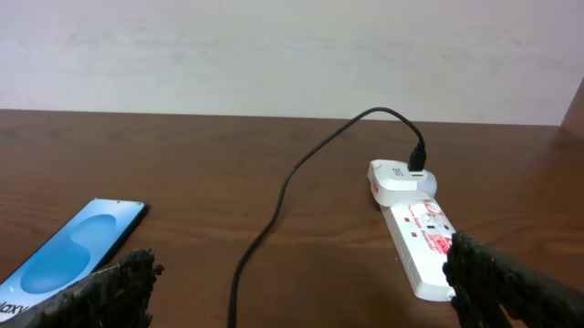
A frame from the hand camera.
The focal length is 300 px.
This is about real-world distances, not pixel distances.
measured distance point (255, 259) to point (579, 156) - 600 mm
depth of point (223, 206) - 374 mm
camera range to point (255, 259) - 305 mm
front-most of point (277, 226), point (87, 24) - Point (277, 226)
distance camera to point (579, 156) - 520 mm
